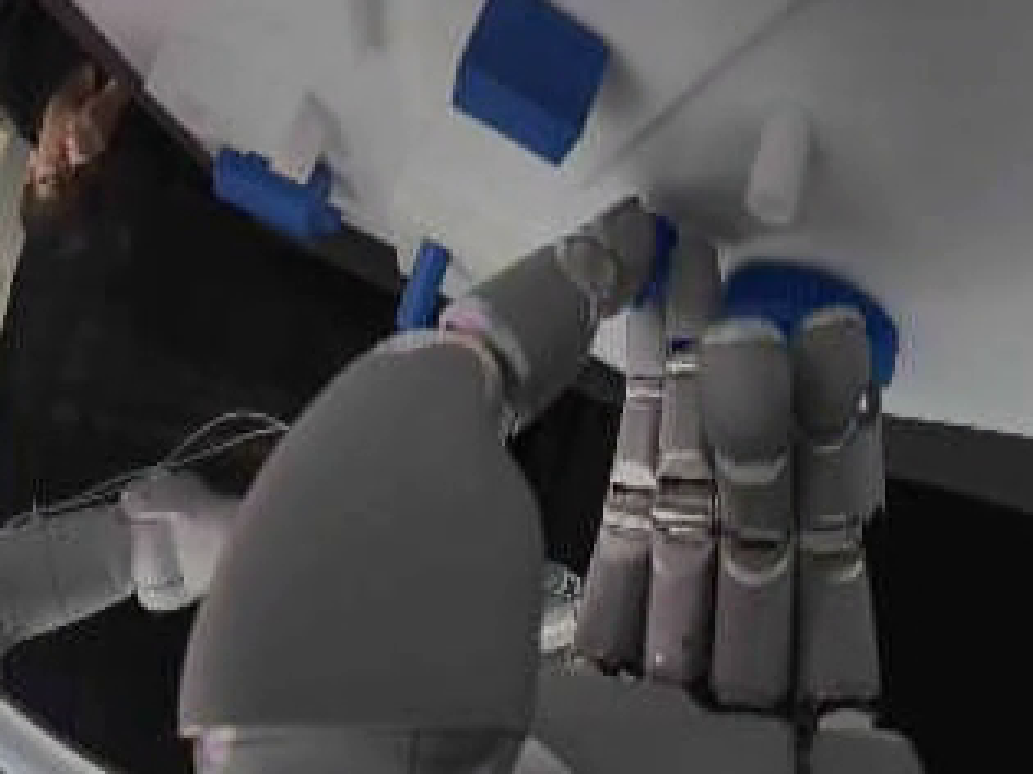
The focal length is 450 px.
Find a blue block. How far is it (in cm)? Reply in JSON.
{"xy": [526, 70], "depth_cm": 5.8}
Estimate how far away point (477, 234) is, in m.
0.179
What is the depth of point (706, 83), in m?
0.068
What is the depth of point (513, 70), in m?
0.057
